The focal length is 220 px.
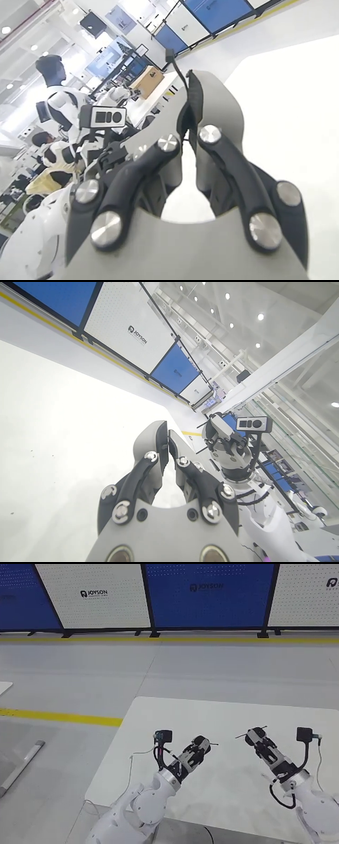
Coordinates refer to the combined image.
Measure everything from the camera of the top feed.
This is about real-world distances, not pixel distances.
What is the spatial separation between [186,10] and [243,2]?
4.453 feet

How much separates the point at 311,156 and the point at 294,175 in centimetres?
3.9

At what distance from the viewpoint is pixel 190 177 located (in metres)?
0.550

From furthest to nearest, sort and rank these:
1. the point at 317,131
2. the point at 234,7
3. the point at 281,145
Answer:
the point at 234,7 > the point at 281,145 > the point at 317,131

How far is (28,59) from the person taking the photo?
5563 mm

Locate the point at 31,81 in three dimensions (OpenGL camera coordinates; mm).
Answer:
(-3686, 1648, -5830)

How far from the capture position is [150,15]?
5397mm

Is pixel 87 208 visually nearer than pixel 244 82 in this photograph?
Yes

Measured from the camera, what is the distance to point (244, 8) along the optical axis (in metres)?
2.618

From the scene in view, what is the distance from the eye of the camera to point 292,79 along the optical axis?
1.417 feet

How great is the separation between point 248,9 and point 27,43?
5.504 m

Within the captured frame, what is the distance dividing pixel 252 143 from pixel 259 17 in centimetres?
294.5

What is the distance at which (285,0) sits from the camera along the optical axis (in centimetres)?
215.0

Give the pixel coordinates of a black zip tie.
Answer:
(171, 56)

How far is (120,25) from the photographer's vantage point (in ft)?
13.650

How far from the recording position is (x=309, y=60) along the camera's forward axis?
0.414 m

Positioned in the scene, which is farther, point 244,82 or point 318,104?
point 244,82

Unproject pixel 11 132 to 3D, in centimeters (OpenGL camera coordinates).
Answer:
(-399.3, 28.7, -593.6)
